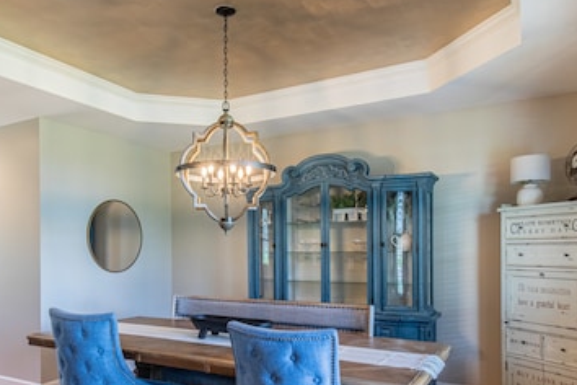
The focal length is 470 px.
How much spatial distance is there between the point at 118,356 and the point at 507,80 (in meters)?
3.11

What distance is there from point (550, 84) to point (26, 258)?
4.28m

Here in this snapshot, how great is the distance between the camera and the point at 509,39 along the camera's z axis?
305cm

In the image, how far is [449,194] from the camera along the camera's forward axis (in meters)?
4.16

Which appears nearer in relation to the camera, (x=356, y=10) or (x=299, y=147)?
(x=356, y=10)

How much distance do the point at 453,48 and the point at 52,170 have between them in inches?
130

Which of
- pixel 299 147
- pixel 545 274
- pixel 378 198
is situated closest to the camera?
pixel 545 274

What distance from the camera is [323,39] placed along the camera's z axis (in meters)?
3.38

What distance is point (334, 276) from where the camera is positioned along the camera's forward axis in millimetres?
4167

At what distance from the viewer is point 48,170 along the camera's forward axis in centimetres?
396

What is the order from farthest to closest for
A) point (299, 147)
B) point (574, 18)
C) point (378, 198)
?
point (299, 147) > point (378, 198) > point (574, 18)

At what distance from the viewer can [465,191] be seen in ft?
13.5

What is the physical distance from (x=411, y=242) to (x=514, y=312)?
34.9 inches

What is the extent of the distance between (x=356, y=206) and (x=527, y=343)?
161cm

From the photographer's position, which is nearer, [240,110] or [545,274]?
[545,274]

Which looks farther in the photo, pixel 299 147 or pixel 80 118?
pixel 299 147

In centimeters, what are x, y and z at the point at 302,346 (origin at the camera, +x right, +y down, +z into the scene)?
(5, 57, 171)

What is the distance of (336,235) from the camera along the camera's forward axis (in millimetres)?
4195

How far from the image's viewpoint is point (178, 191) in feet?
17.5

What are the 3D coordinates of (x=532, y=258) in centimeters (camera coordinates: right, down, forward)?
(164, 47, 339)

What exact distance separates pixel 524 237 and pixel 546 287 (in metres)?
0.37

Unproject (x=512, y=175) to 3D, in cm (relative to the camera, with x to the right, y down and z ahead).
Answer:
(158, -10, 362)

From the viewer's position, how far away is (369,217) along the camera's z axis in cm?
402
